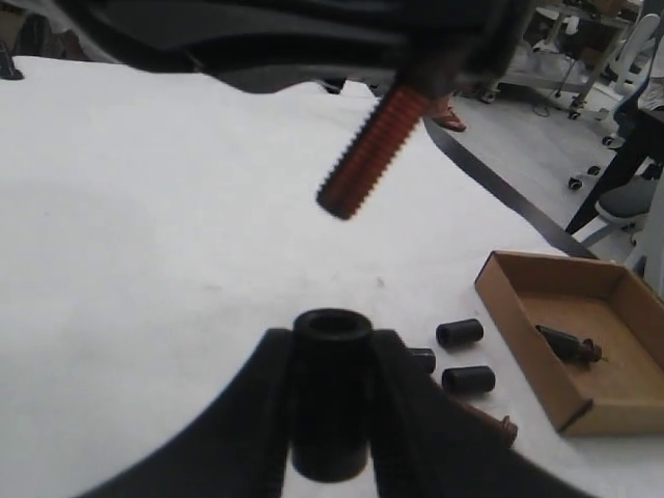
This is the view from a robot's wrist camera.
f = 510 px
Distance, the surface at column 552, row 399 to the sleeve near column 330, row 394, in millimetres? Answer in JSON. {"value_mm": 319}
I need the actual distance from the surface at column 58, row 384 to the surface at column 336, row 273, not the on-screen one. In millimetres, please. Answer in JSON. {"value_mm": 218}
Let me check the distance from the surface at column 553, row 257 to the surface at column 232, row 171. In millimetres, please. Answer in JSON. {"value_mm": 318}
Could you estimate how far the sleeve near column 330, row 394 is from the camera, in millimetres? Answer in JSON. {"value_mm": 105}
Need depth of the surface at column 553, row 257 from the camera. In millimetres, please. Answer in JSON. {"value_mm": 468}
